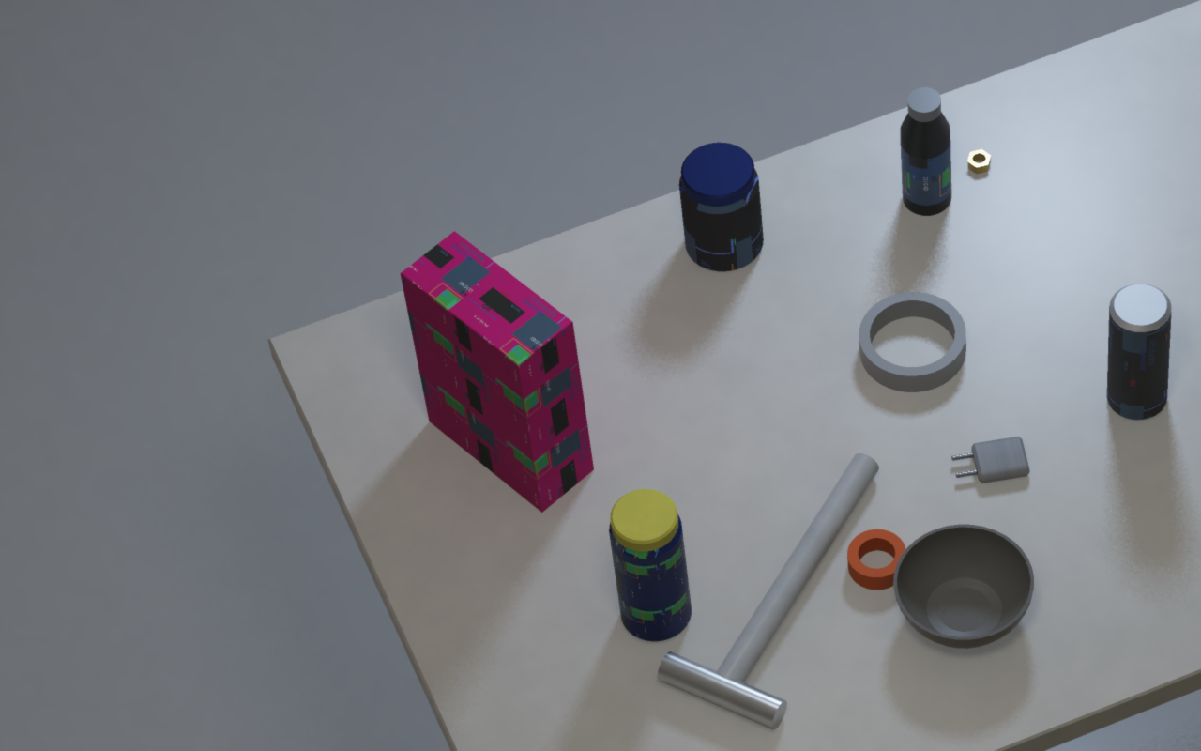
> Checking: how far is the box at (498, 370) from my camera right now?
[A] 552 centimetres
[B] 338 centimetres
B
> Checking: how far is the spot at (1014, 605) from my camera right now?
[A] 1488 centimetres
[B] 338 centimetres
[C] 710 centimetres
B
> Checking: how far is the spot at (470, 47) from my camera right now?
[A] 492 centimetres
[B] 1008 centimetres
A
